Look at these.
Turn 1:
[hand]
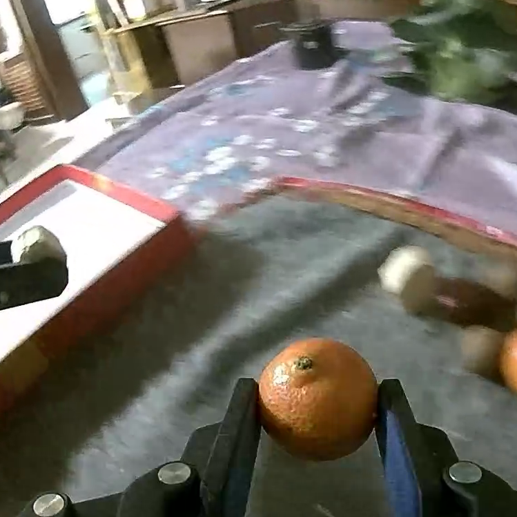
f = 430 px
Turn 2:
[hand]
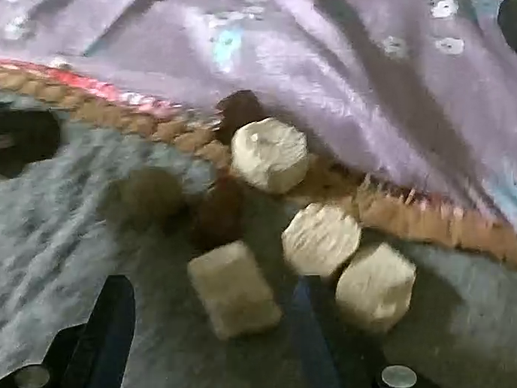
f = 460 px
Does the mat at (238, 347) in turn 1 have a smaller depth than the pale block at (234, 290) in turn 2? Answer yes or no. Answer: No.
